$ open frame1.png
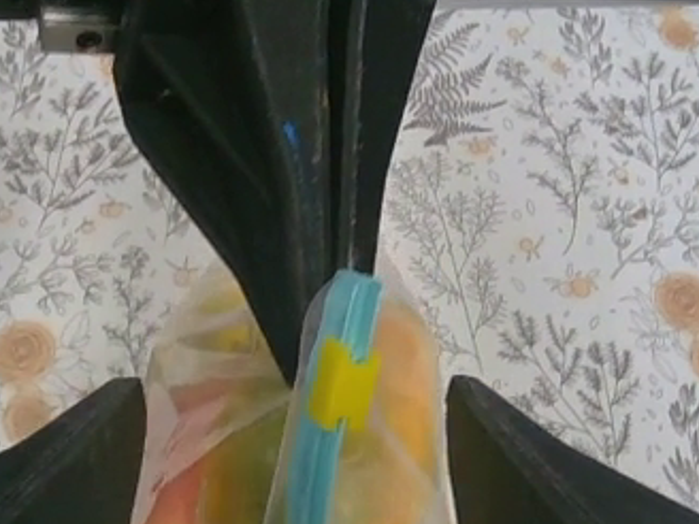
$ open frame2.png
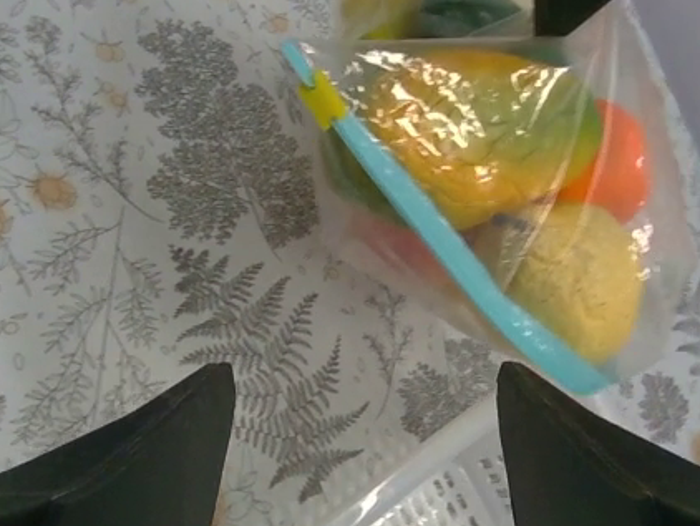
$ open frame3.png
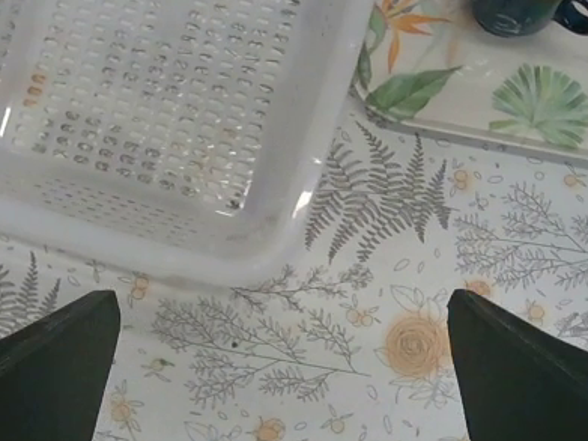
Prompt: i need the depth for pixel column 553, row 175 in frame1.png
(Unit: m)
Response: 0.567

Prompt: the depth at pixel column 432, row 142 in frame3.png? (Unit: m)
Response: 0.423

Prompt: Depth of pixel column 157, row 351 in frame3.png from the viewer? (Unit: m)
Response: 0.410

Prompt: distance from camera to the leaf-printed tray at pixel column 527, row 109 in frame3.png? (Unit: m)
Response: 0.420

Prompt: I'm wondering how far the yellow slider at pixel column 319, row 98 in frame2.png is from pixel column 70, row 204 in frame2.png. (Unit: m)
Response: 0.199

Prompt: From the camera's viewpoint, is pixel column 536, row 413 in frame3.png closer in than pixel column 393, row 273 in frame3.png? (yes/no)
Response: Yes

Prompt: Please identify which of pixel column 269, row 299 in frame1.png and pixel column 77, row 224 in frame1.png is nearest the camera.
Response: pixel column 269, row 299 in frame1.png

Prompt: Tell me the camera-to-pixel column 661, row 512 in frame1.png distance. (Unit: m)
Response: 0.088

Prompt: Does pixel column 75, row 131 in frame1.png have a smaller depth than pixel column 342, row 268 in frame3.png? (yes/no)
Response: No

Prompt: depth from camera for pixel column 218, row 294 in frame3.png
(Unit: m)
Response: 0.413

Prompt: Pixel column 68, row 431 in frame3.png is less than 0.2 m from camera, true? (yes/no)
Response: Yes

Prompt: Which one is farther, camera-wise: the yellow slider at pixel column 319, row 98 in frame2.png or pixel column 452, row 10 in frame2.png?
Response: pixel column 452, row 10 in frame2.png

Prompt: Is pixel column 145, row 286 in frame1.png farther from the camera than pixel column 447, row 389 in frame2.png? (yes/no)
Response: Yes

